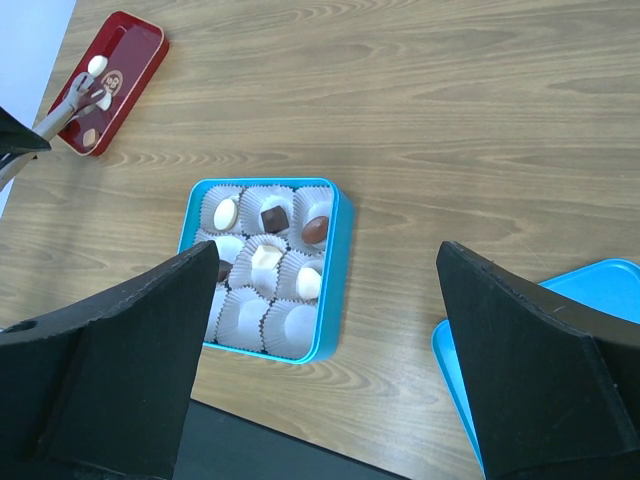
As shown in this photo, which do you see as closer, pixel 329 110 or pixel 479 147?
pixel 479 147

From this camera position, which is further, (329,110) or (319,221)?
(329,110)

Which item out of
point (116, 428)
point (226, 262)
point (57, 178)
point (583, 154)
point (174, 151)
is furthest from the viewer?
point (57, 178)

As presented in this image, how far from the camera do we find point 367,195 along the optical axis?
0.436 m

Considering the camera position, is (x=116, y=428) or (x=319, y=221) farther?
(x=319, y=221)

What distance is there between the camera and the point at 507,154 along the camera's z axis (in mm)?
389

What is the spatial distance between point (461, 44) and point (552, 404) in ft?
1.481

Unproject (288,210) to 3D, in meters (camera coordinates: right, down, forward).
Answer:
(-0.042, -0.037, 0.453)

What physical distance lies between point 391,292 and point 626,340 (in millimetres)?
342

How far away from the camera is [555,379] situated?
75 millimetres

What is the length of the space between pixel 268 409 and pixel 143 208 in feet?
1.098

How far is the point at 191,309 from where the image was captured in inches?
4.68

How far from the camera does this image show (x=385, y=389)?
15.07 inches

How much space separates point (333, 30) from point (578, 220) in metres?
0.371

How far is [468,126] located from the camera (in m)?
0.410

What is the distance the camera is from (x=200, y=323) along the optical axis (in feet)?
0.414

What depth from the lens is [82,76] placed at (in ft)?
2.141

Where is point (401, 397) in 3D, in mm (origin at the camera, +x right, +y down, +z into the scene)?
(74, 149, 376)

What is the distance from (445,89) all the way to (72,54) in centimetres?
70.3

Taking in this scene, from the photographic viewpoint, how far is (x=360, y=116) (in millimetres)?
462

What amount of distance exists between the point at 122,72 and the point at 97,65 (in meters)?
0.056

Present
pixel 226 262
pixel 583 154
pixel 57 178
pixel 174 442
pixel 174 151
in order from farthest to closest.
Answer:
pixel 57 178, pixel 174 151, pixel 226 262, pixel 583 154, pixel 174 442

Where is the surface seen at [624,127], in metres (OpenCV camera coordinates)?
(0.276, -0.106, 0.355)
